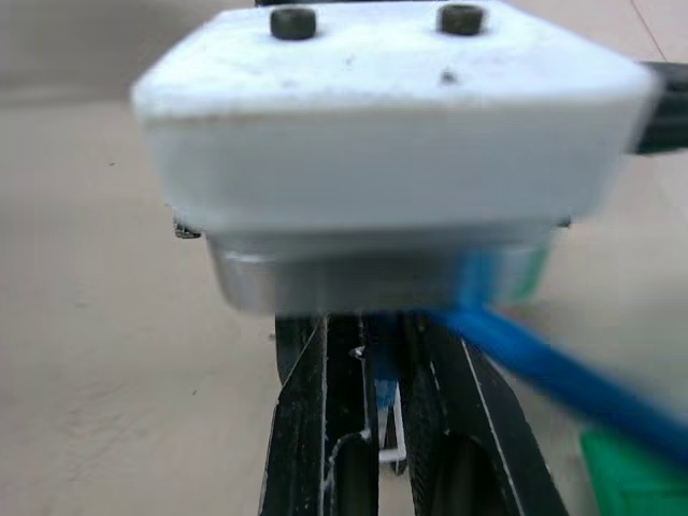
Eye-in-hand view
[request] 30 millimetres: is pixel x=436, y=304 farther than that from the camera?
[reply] yep
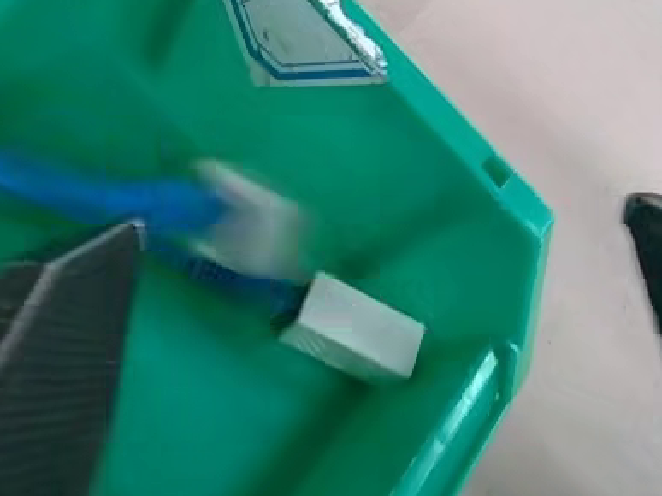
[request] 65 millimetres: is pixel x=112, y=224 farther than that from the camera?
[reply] yep
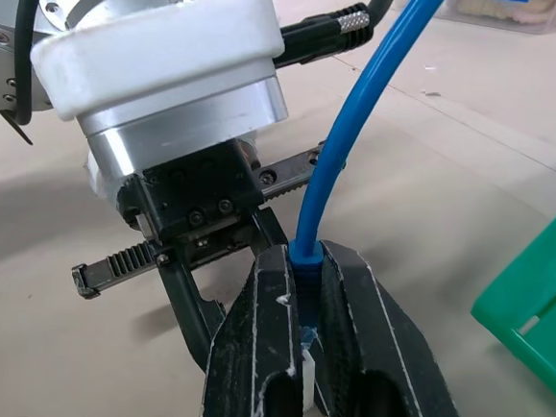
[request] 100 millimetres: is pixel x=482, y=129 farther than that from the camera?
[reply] yep
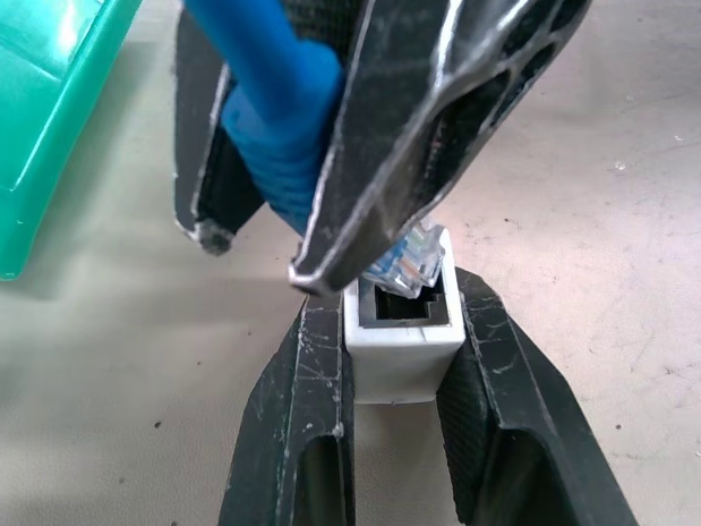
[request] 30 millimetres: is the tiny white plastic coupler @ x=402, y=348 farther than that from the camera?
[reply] yep
